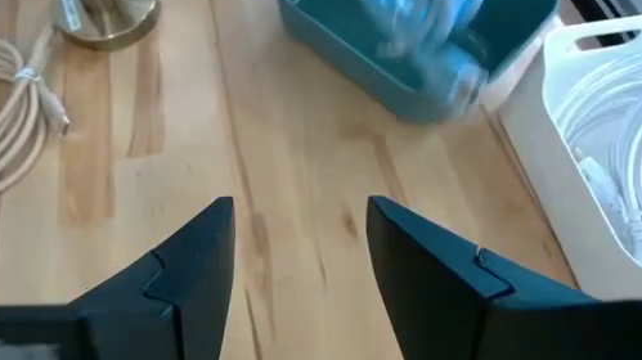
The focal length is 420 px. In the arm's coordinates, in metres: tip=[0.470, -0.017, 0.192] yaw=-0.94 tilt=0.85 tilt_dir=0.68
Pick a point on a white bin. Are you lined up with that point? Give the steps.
White bin: pixel (611, 277)
Spot straight below the gripper: (300, 315)
Gap right in the picture ≈ 0.197 m
Gap up in the picture ≈ 0.019 m
Picture right, in the arm's axes = (cos(yaw), sin(yaw)) = (cos(-0.94), sin(-0.94)) = (0.590, -0.808)
Picture up, in the arm's axes = (-sin(yaw), cos(yaw)) = (0.808, 0.590)
Move = gap right × picture right + gap up × picture up = 0.197 × (0.590, -0.808) + 0.019 × (0.808, 0.590) = (0.132, -0.148) m
Goal = tip + move = (0.470, -0.017) + (0.132, -0.148) = (0.602, -0.165) m
Distance to move = √(0.132² + (-0.148)²) = 0.198 m
Lined up (within 0.02 m)? 0.198 ≥ 0.02, so no
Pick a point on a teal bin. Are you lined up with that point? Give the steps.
Teal bin: pixel (331, 10)
Spot straight below the gripper: (300, 315)
Gap right in the picture ≈ 0.036 m
Gap up in the picture ≈ 0.268 m
Picture right, in the arm's axes = (cos(yaw), sin(yaw)) = (cos(-0.94), sin(-0.94)) = (0.590, -0.808)
Picture up, in the arm's axes = (-sin(yaw), cos(yaw)) = (0.808, 0.590)
Move = gap right × picture right + gap up × picture up = 0.036 × (0.590, -0.808) + 0.268 × (0.808, 0.590) = (0.238, 0.129) m
Goal = tip + move = (0.470, -0.017) + (0.238, 0.129) = (0.708, 0.112) m
Distance to move = √(0.238² + 0.129²) = 0.271 m
Lined up (within 0.02 m)? 0.271 ≥ 0.02, so no
